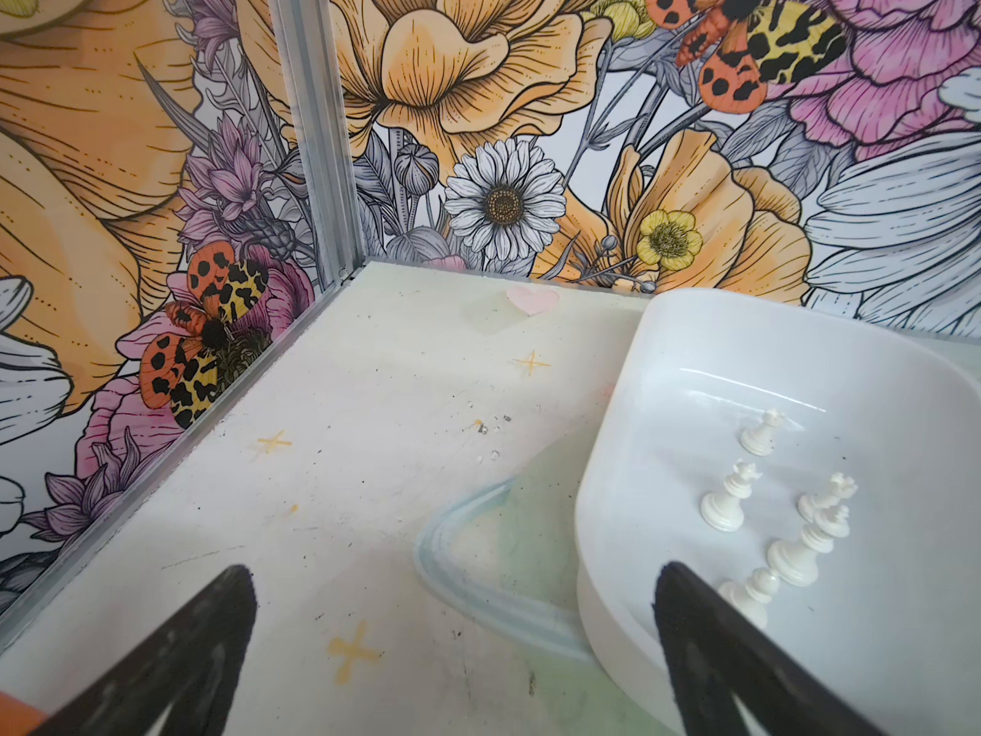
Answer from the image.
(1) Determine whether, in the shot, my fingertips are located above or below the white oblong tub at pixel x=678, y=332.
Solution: below
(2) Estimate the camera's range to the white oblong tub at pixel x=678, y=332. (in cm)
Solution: roughly 31.2cm
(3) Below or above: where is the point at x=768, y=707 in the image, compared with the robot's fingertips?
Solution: below
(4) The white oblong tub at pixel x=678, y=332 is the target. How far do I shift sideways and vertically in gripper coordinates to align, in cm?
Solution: right by 17.1cm; down by 3.8cm
